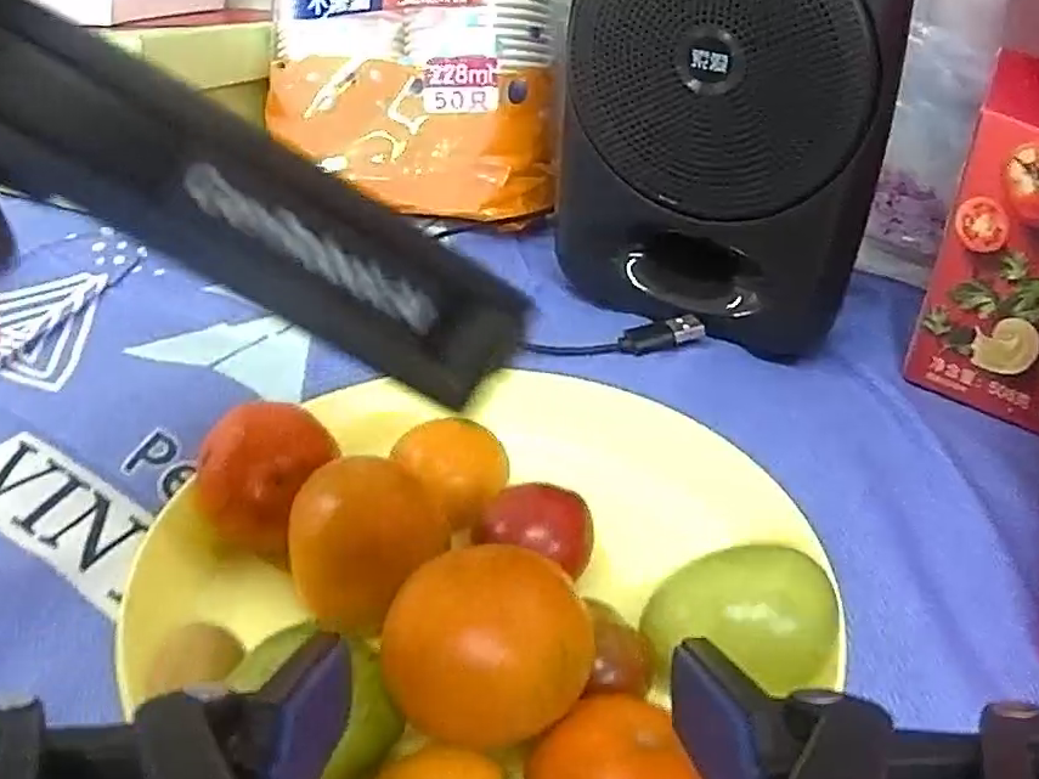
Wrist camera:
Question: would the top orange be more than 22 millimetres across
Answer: yes

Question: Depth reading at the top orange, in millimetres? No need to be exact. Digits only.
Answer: 173

